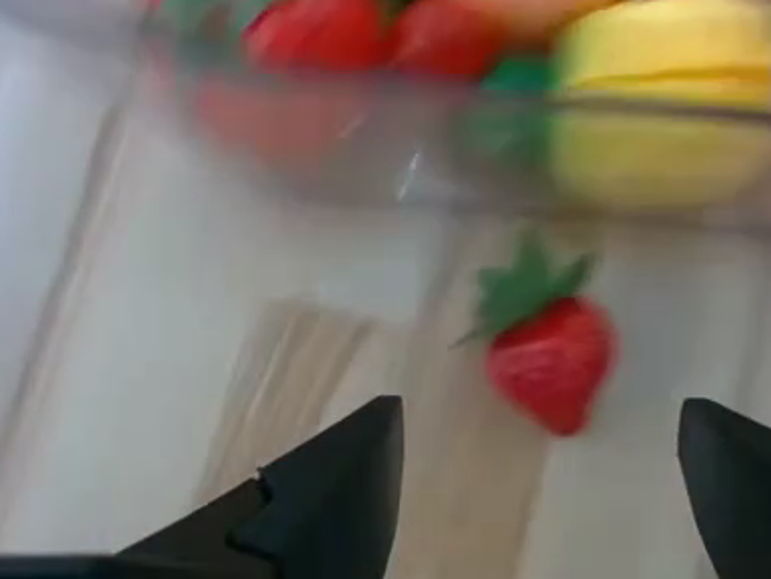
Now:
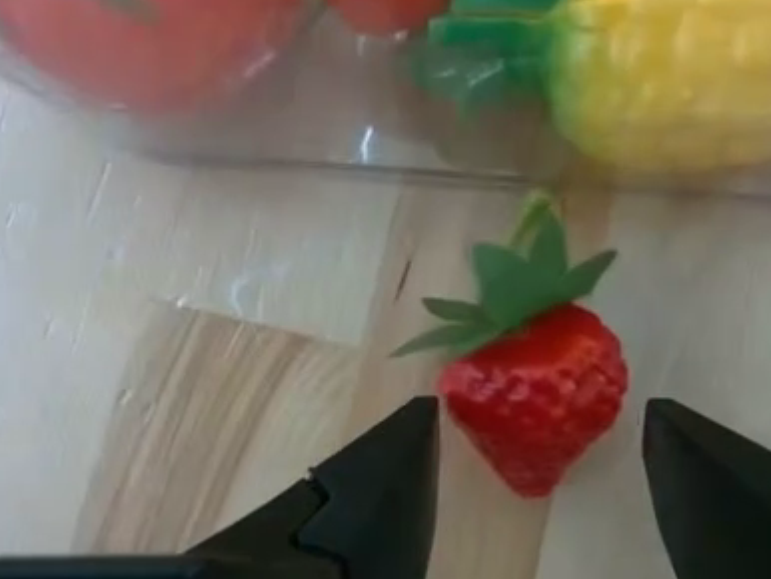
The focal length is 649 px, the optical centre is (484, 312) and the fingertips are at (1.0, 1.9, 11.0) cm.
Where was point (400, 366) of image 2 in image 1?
[443, 343]
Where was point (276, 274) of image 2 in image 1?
[353, 276]
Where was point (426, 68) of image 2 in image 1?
[465, 136]
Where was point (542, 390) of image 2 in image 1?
[551, 354]
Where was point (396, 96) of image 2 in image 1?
[444, 153]
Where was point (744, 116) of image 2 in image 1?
[684, 172]
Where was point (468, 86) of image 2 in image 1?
[494, 148]
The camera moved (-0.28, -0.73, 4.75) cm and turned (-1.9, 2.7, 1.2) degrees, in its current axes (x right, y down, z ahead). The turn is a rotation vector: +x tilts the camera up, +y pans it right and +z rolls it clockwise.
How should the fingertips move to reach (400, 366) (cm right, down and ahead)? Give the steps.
Match in image 1: (443, 343)
Lens distortion: small
Without the rotation = (443, 343) rotated by (1.9, -2.7, -1.2) degrees = (413, 323)
Shift in y = 323 − 366 = -43 px
Pixels from centre = 323 − 312 = 11 px
Depth = (focal length × move down − pixels from centre × move ahead) ÷ shift = (649 × (-0.73) − 11 × 4.75) ÷ (-43) = (-473.77 − 52.25) ÷ (-43) = -526.02 ÷ (-43) = 12.2 cm
Right of the camera = (x − centre x) × depth ÷ focal length = (400 − 484) × 12.2 ÷ 649 = -1.6 cm
Down from the camera = (y − centre y) × depth ÷ focal length = (366 − 312) × 12.2 ÷ 649 = 1.0 cm
From the fingertips = (right, down, depth) − fingertips = (-1.6, 1.0, 12.2) − (1.0, 1.9, 11.0) = (-2.6, -0.9, 1.2) cm
Would closing now pinch that exact spot? maybe
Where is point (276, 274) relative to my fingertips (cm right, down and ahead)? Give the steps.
Match in image 1: (353, 276)
Lens distortion: small
Without the rotation = (353, 276) rotated by (1.9, -2.7, -1.2) degrees = (320, 257)
Shift in x = 320 − 276 = 44 px
Pixels from centre = 320 − 484 = -164 px
Depth = (focal length × move right − pixels from centre × move ahead) ÷ shift = (649 × (-0.28) − (-164) × 4.75) ÷ 44 = (-181.72 − (-779)) ÷ 44 = 597.28 ÷ 44 = 13.6 cm
Right of the camera = (x − centre x) × depth ÷ focal length = (276 − 484) × 13.6 ÷ 649 = -4.4 cm
Down from the camera = (y − centre y) × depth ÷ focal length = (274 − 312) × 13.6 ÷ 649 = -0.8 cm
From the fingertips = (right, down, depth) − fingertips = (-4.4, -0.8, 13.6) − (1.0, 1.9, 11.0) = (-5.4, -2.7, 2.6) cm
Would closing now pinch that exact spot? no
